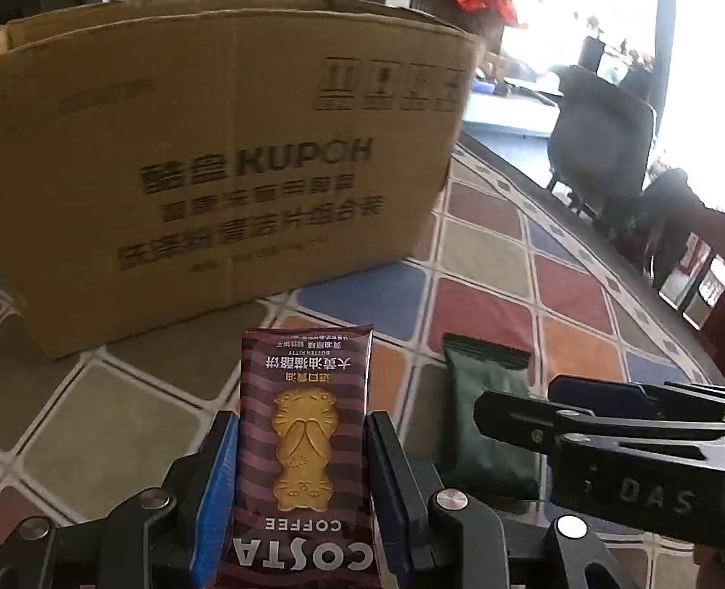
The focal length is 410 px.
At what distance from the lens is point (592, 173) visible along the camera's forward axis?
120.7 cm

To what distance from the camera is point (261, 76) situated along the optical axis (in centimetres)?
12.9

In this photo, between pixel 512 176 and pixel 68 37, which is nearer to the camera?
pixel 68 37

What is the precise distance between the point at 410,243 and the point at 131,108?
181mm

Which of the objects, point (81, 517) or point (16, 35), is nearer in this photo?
point (81, 517)

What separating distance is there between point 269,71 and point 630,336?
297mm

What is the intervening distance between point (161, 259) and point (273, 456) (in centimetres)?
10.1

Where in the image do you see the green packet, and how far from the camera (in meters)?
[485,460], 0.159 meters

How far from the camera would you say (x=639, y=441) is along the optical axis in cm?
8.9

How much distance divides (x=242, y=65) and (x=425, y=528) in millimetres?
145

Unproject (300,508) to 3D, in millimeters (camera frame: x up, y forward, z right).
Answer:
(-57, 98, -15)

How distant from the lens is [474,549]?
6.3 centimetres

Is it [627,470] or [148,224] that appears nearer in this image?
[627,470]

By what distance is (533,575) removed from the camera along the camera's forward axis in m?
0.065

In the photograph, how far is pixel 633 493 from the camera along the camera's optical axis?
75 millimetres

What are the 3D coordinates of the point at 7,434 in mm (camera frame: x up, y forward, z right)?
(-63, 127, -159)

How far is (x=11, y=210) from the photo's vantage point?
0.337ft

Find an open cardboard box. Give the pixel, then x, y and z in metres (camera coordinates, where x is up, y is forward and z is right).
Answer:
(206,159), at (0.051, 0.140, -0.056)

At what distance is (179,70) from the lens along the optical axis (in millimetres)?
110
